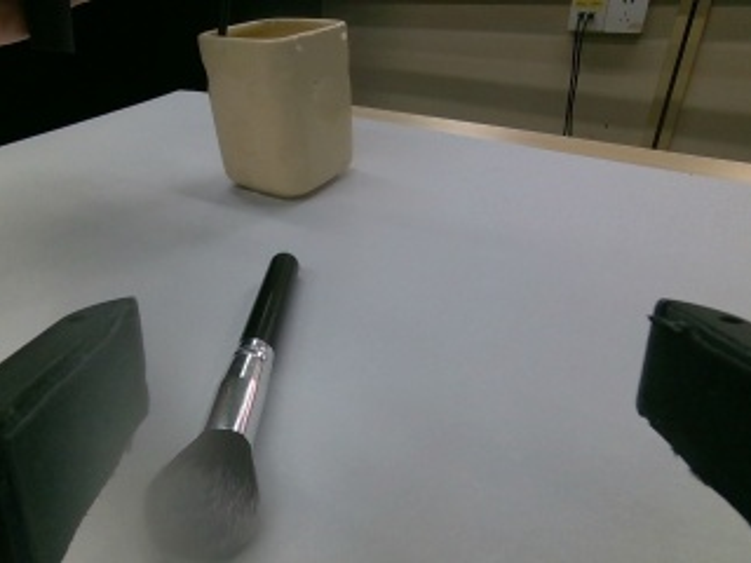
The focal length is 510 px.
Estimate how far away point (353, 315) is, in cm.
25.4
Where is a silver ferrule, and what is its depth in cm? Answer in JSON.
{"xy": [240, 402], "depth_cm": 19.2}
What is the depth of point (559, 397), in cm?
20.2
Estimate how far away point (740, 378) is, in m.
0.071
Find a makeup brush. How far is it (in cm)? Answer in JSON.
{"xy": [200, 503], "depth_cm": 16.0}
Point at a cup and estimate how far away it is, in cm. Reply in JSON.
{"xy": [278, 62], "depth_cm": 31.0}
